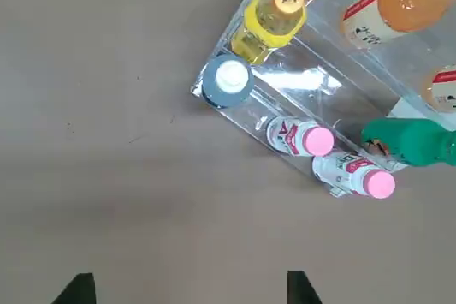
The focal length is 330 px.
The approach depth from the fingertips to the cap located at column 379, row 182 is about 30.1cm.
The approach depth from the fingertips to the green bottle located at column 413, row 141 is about 27.7cm.
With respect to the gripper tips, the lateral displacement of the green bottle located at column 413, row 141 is 26.7cm to the right.
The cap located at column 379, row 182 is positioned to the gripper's right.
